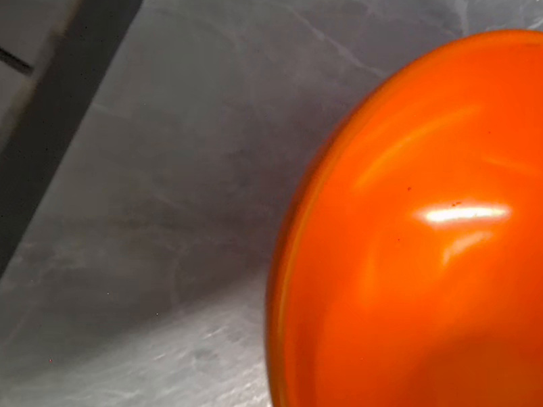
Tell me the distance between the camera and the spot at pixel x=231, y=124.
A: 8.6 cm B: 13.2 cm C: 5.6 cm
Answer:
B
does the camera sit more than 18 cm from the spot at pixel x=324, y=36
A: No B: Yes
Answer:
A
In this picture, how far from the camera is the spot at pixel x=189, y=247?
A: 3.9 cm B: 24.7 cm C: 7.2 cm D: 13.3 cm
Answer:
D
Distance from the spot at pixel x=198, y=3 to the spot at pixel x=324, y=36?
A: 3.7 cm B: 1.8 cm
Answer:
A
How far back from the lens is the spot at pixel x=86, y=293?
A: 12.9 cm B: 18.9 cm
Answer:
A
